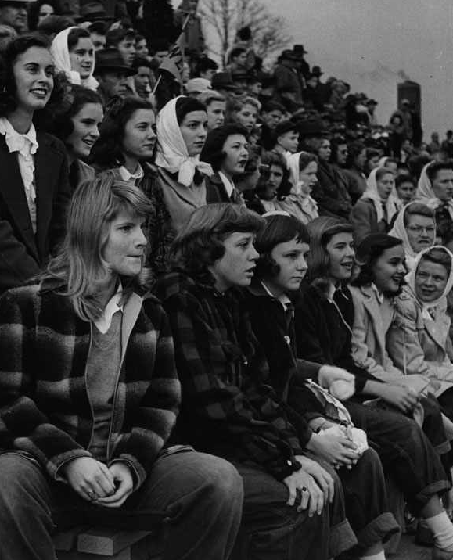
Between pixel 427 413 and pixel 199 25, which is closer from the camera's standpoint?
pixel 427 413

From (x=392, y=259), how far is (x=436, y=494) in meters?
1.55

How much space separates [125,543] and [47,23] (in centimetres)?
503

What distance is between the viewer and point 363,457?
3.99 m

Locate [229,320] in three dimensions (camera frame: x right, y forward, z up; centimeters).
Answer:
(1, 377, -16)

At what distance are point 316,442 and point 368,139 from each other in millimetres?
12035

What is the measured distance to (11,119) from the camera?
3877 millimetres

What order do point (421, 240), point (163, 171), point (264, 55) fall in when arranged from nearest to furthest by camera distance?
point (163, 171)
point (421, 240)
point (264, 55)

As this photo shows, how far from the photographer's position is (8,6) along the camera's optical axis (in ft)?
27.9

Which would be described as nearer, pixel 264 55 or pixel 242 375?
pixel 242 375

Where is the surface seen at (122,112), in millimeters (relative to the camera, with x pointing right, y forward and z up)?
(-599, 5371, 965)

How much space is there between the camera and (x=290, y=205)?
8.67 meters

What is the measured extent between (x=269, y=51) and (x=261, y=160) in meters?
20.8

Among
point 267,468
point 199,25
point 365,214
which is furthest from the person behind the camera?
point 199,25

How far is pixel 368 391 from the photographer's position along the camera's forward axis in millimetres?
4826

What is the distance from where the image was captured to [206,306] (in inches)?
145

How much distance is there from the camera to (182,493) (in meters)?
2.97

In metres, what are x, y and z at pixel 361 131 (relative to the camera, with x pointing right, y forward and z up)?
(2.46, 17.15, 2.72)

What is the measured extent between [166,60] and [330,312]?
5453mm

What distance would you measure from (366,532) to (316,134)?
316 inches

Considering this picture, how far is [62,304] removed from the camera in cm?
306

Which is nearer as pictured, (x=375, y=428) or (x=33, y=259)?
(x=33, y=259)

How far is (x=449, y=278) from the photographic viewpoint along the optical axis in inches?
242
